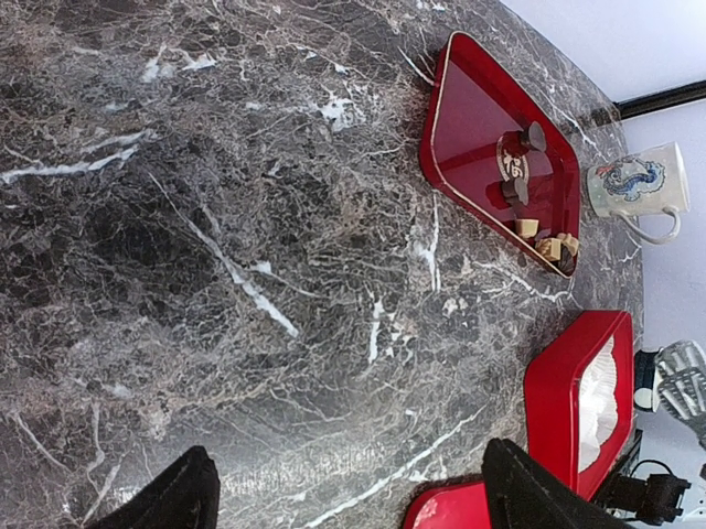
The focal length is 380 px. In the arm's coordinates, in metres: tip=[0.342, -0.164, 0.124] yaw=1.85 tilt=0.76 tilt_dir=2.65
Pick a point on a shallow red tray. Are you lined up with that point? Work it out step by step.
Shallow red tray: pixel (479, 104)
Going straight down, the gripper lands at: (233, 389)
Error right in the image ≈ 0.213 m
Error up in the image ≈ 0.222 m
Image right, in the arm's axes = (cos(yaw), sin(yaw)) = (cos(1.85), sin(1.85)) = (-0.276, 0.961)
Image up, in the arm's axes = (-sin(yaw), cos(yaw)) = (-0.961, -0.276)
Move = error right * image right + error up * image up = 0.213 * (-0.276, 0.961) + 0.222 * (-0.961, -0.276) = (-0.272, 0.143) m
New position = tip + move = (0.342, -0.164) + (-0.272, 0.143) = (0.070, -0.021) m
Length of the move = sqrt((-0.272)^2 + 0.143^2) = 0.307 m
Lined up (within 0.02 m)? 0.307 >= 0.02, so no
